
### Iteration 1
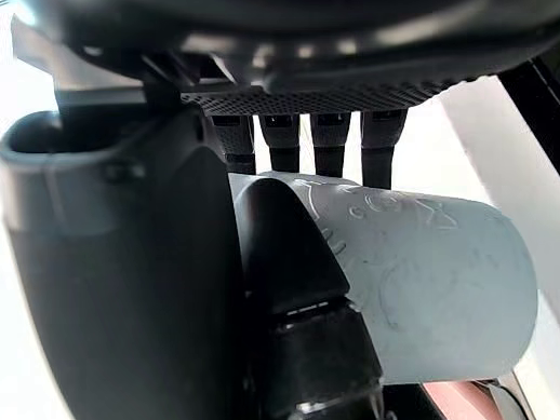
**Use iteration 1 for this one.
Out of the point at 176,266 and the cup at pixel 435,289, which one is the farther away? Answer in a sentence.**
The cup at pixel 435,289 sits farther back.

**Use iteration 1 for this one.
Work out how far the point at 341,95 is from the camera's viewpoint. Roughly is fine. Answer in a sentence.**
The camera is 7 cm from the point at 341,95.


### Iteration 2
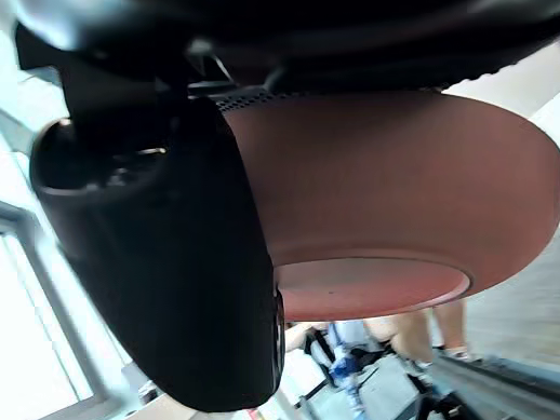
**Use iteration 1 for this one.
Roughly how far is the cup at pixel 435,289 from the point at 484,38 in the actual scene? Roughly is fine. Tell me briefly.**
6 cm

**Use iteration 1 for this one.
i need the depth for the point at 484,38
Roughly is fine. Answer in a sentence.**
The point at 484,38 sits about 4 cm away.

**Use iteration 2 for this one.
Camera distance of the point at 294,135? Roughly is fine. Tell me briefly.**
7 cm.

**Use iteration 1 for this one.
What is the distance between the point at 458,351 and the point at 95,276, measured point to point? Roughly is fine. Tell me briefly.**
Around 9 cm.

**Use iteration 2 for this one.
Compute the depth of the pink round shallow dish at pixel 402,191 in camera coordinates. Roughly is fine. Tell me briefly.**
7 cm, roughly.

